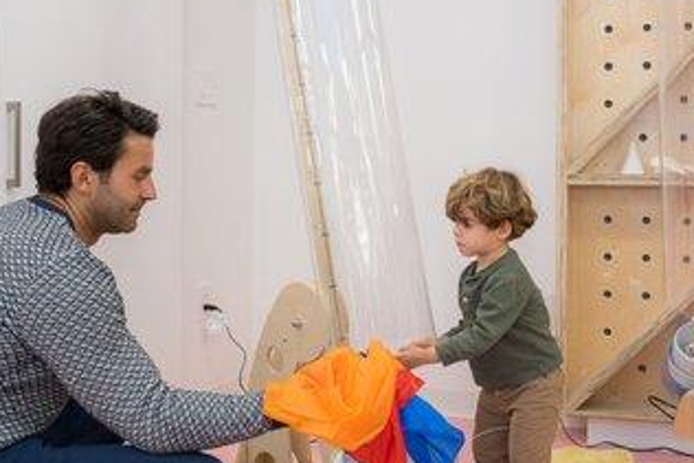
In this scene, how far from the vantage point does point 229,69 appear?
311cm

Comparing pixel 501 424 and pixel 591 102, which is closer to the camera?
pixel 501 424

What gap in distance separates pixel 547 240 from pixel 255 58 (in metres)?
1.27

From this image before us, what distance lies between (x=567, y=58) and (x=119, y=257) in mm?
1416

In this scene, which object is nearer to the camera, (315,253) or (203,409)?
(203,409)

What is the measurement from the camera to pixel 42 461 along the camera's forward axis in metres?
1.51

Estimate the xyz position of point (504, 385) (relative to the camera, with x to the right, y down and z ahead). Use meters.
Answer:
(0.37, 0.36, 2.04)

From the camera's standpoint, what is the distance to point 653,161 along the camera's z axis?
256cm

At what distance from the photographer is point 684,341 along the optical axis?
226 cm

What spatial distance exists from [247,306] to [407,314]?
1307 millimetres

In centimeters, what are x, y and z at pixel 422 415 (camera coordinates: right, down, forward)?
(15, 35, 169)

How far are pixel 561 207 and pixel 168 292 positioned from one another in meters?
1.22

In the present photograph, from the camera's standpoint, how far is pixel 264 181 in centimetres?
330

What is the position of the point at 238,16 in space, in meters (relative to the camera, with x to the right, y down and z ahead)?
(-0.39, -0.77, 3.16)

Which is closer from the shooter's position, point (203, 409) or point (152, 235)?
point (203, 409)

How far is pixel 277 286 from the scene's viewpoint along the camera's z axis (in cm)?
332

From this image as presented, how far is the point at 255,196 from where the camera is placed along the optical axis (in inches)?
130

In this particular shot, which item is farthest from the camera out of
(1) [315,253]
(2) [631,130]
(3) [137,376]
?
(2) [631,130]

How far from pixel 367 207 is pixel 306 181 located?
155mm

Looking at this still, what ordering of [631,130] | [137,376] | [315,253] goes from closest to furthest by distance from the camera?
1. [137,376]
2. [315,253]
3. [631,130]

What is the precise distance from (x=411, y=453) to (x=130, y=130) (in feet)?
2.62

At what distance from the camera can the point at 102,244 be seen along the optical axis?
246cm

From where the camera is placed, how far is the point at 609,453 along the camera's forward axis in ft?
8.39
